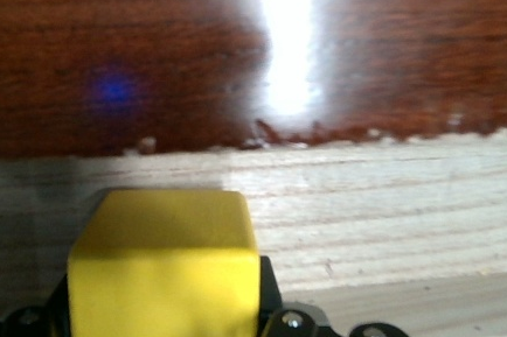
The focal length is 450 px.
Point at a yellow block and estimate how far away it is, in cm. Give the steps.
Location: (165, 262)
Opposite edges: (69, 292), (258, 292)
Size in the image = 258 - 69 = 189 px
Real size ≈ 5.0 cm
Depth = focal length × real size / size in the image = 450 × 5.0 / 189 = 11.9 cm
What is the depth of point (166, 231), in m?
0.130
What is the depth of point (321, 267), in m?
0.185
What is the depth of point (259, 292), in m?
0.128
